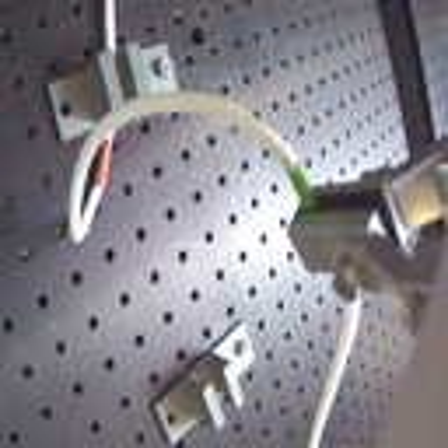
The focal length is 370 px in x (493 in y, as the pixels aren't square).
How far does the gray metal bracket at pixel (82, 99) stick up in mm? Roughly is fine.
32

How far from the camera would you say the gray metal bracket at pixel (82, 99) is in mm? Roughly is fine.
217

